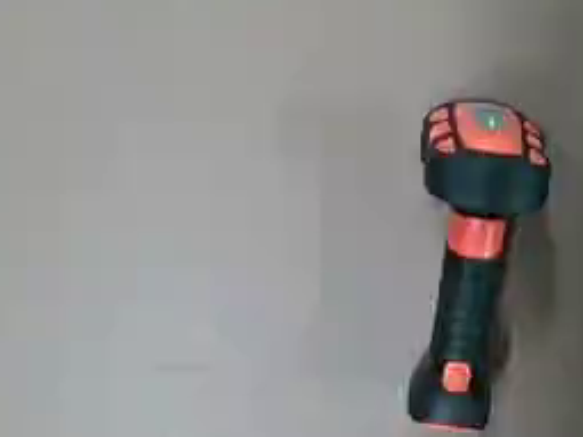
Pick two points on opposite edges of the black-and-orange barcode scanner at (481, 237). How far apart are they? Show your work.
Real size ~ 19.4 cm
Edges: (473, 429), (488, 100)
Size in the image = sqrt((488 - 473)**2 + (429 - 100)**2) = 329 px
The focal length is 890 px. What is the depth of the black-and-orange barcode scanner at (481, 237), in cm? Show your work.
Depth = focal length * real size / size in the image = 890 * 19.4 / 329 = 52.5 cm
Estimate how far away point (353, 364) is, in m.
0.582
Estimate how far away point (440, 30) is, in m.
0.549
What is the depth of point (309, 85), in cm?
55.5
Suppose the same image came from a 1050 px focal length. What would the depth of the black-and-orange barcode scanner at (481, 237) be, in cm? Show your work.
Depth = focal length * real size / size in the image = 1050 * 19.4 / 329 = 61.9 cm
